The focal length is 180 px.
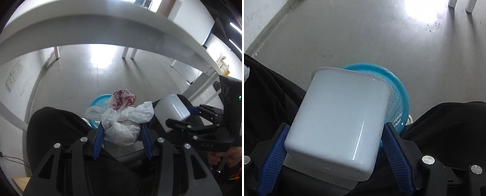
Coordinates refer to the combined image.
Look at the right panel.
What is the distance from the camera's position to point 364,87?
0.355 ft

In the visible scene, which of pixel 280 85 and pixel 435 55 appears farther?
pixel 435 55

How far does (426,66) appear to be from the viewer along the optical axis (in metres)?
0.843

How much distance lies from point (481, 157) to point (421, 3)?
1.209m

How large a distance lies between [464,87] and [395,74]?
362 millimetres

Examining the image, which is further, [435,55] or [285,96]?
[435,55]

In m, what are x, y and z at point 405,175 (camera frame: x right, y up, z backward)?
(0.020, -0.037, -0.078)

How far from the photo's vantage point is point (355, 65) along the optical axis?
21.61 inches

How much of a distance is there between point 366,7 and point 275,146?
1141 millimetres

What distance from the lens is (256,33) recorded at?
2.793ft

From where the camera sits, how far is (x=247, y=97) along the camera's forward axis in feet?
0.817

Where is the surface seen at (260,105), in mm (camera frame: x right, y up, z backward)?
(-180, -15, -271)

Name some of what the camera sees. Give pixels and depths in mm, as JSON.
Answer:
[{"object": "blue basket", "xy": [397, 96], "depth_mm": 536}, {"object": "white tub", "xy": [337, 119], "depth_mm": 98}]

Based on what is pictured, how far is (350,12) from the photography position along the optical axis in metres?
1.031

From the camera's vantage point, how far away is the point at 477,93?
2.542ft

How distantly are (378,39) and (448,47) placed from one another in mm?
406

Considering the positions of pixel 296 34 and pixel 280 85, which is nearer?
pixel 280 85

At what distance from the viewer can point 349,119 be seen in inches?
3.84
